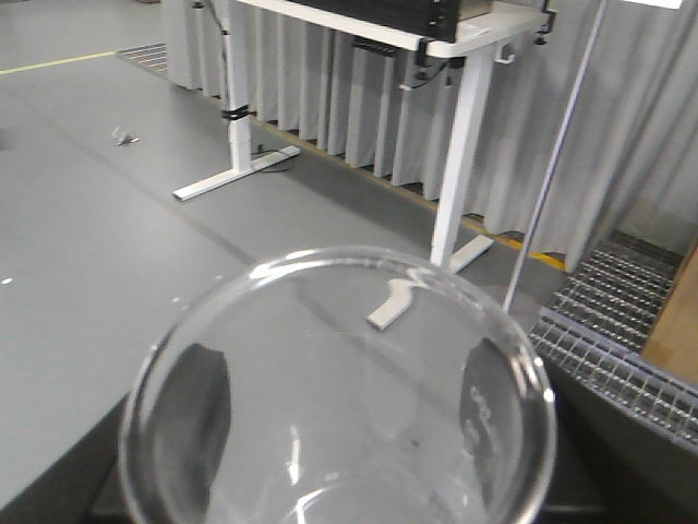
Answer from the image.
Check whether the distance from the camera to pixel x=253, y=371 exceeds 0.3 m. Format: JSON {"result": false}
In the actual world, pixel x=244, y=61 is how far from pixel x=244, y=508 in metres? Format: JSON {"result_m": 2.19}
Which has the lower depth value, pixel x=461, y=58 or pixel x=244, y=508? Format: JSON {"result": "pixel x=244, y=508"}
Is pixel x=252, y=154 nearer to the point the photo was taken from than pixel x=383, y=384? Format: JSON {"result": false}
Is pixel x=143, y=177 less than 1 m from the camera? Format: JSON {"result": false}
